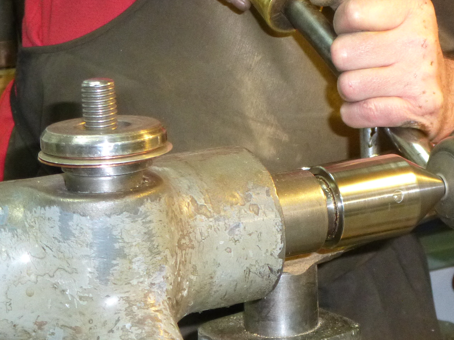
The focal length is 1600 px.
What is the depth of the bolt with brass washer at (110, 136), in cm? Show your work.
Endpoints: (112, 79), (41, 162)
Real span ≈ 5.2 cm
Apparent span = sqrt((112 - 41)^2 + (162 - 79)^2) = 109 px
Distance = focal length * real span / apparent span = 1600 * 5.2 / 109 = 76.3 cm
